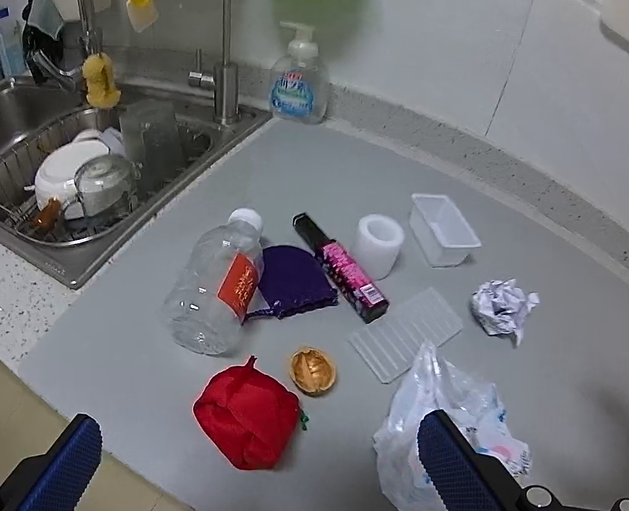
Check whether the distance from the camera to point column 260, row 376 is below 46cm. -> Yes
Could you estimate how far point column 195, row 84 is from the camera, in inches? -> 19.7in
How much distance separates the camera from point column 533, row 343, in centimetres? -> 34.1cm
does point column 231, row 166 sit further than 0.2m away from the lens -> Yes
